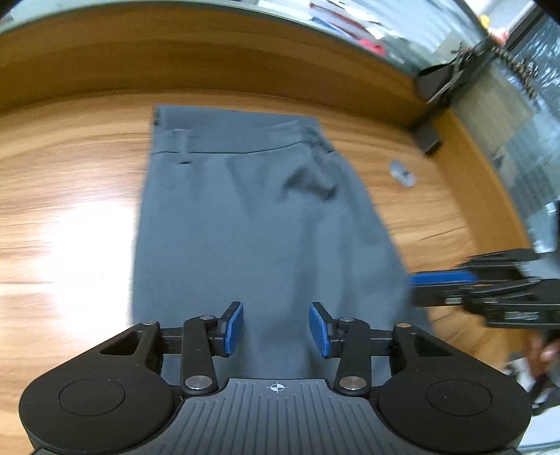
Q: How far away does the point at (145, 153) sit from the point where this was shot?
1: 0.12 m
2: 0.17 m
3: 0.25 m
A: 3
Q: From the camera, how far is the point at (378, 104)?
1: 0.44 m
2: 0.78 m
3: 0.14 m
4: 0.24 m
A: 1
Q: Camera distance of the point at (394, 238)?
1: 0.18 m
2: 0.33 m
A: 2
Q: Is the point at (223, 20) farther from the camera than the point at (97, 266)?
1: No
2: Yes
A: 2
